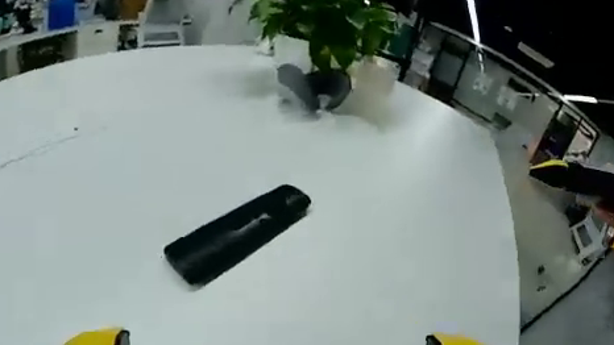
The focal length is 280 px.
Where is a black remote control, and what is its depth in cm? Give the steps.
Position in the image: (239, 235)
Endpoints: (229, 212), (251, 253)
Size in the image = sqrt((251 - 229)^2 + (253 - 212)^2) = 47 px
Real size: about 4.2 cm
Depth = focal length * real size / size in the image = 280 * 4.2 / 47 = 25.0 cm
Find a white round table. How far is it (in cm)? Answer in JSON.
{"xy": [110, 174], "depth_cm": 26.7}
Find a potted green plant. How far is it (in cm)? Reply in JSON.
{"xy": [327, 23], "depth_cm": 48.4}
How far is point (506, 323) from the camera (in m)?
0.211
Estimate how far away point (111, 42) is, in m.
1.574
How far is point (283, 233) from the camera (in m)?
0.260
